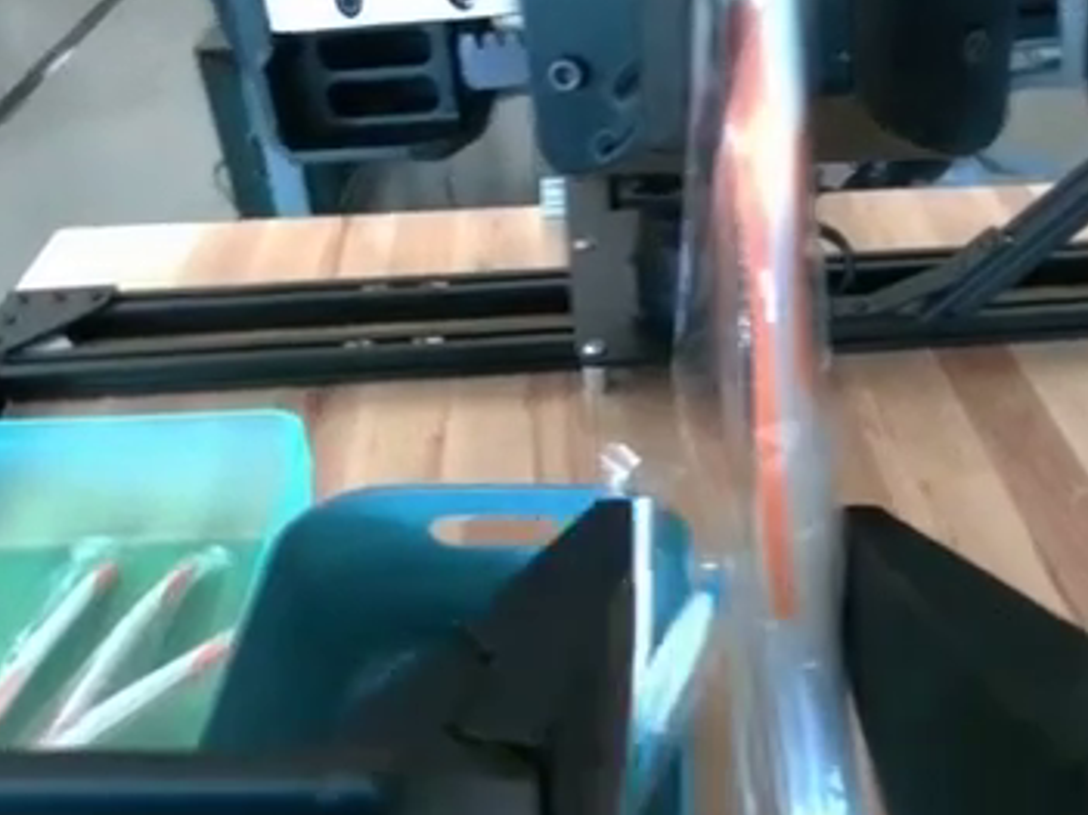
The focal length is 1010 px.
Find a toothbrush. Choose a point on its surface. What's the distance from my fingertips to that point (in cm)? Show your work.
Where the fingertips would meet: at (737, 568), depth ≈ 11.0 cm
Toothbrush: at (153, 612), depth ≈ 40.0 cm
Forward = object depth − fingertip depth = 40.0 − 11.0 = 29.0 cm
Right of the fingertips ≈ -20.7 cm
Down from the fingertips ≈ 6.9 cm
Straight-line distance = √(forward² + right² + down²) = √(29.0² + (-20.7)² + 6.9²) = 36.3 cm
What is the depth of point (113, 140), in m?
2.809
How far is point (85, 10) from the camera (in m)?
3.691
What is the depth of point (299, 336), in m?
0.549
